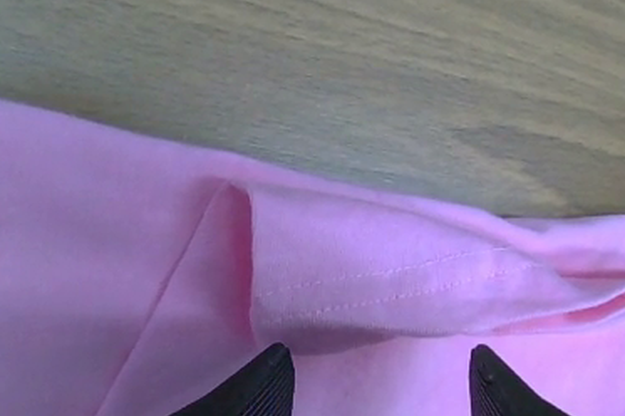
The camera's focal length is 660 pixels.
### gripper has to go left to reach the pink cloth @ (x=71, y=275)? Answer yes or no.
Yes.

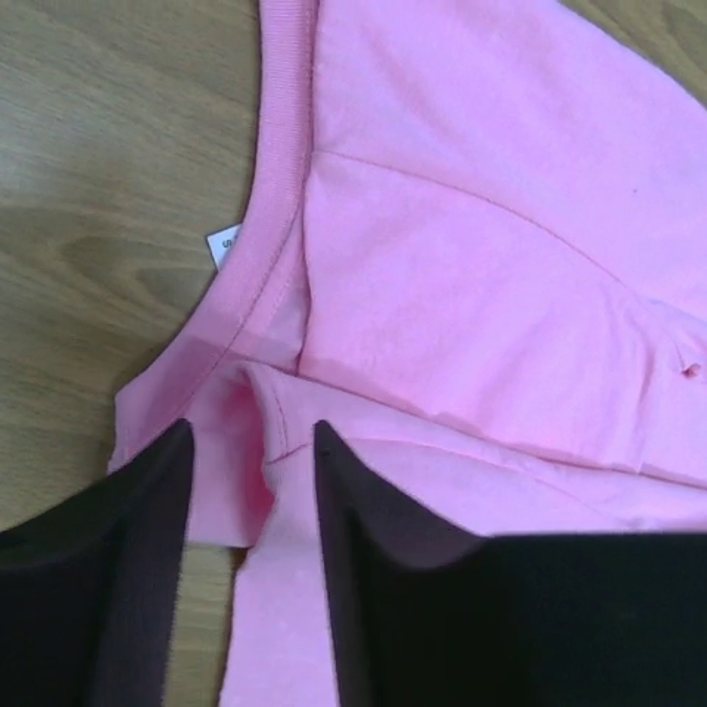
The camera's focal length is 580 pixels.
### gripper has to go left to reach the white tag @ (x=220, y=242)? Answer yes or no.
Yes.

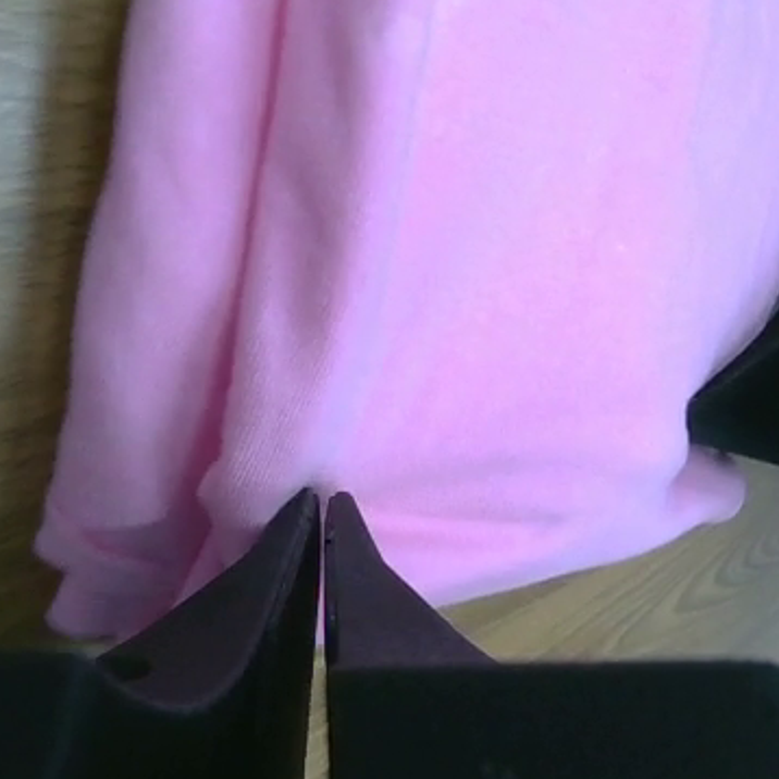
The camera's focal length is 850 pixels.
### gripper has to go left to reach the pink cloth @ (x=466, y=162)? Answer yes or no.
No.

